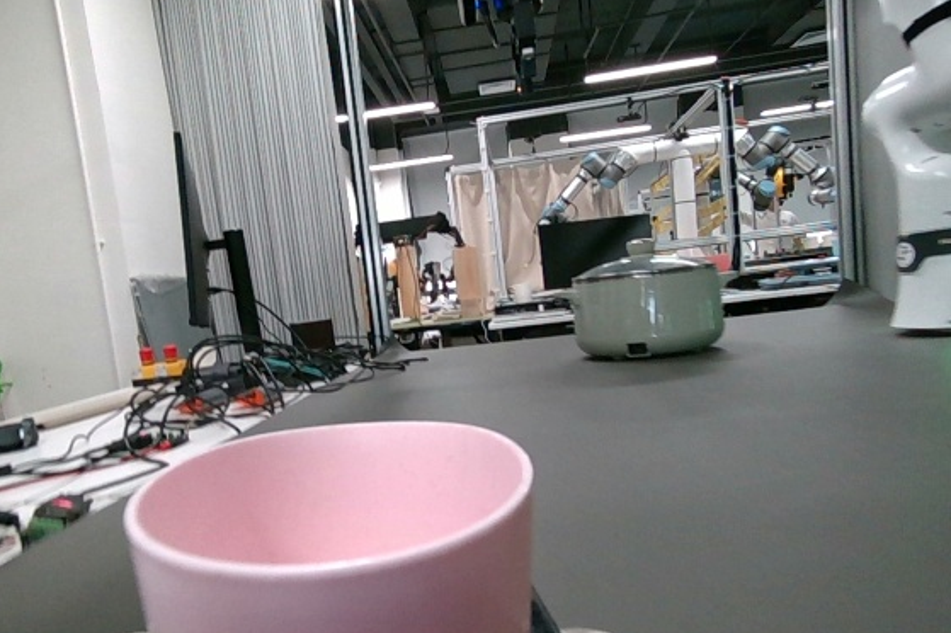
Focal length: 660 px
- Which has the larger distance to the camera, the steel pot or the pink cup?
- The steel pot lies farther out.
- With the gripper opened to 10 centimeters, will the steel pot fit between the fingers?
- no
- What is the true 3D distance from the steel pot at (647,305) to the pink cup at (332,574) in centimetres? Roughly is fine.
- approx 103 centimeters
